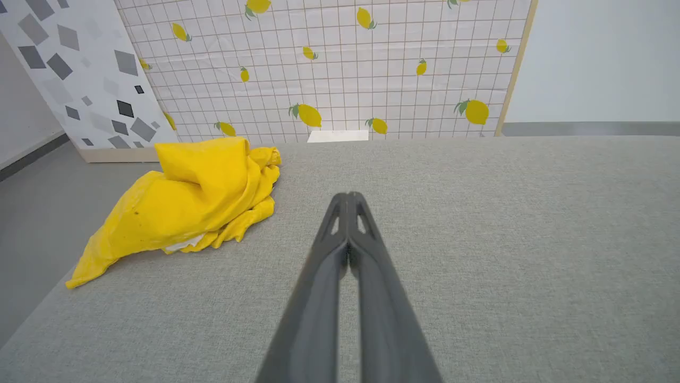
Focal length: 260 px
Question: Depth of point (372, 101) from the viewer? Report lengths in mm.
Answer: 905

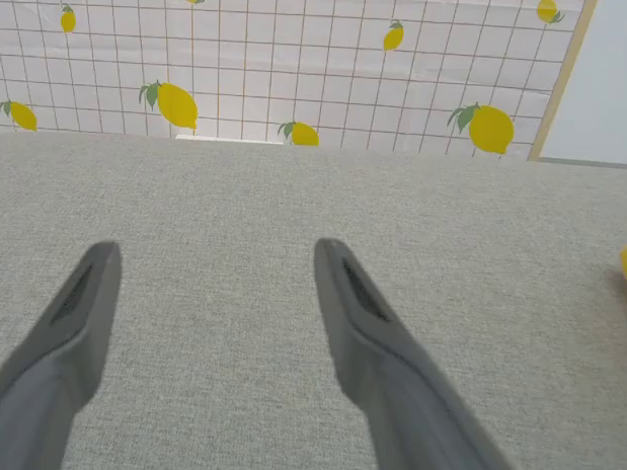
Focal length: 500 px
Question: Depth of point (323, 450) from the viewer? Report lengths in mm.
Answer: 211

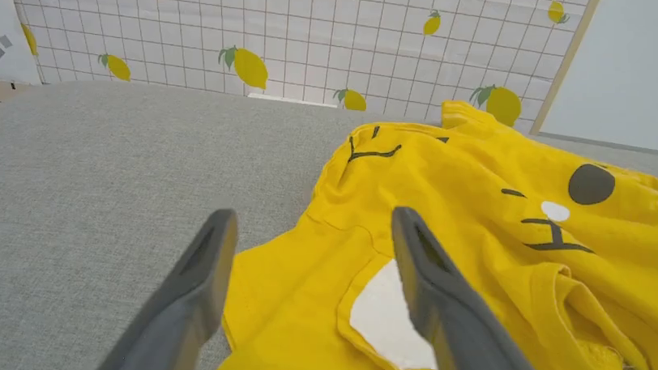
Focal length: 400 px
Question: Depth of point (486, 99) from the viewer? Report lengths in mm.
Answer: 925

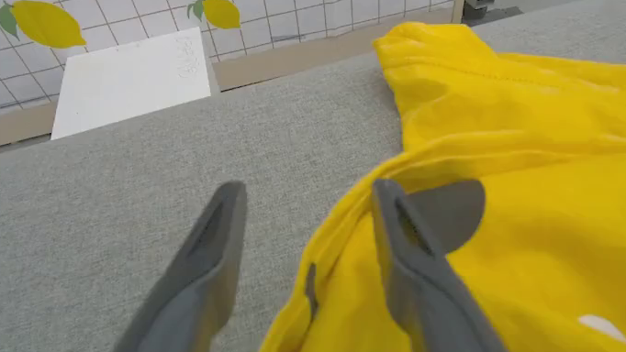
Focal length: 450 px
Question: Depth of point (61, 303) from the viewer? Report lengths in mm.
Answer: 170

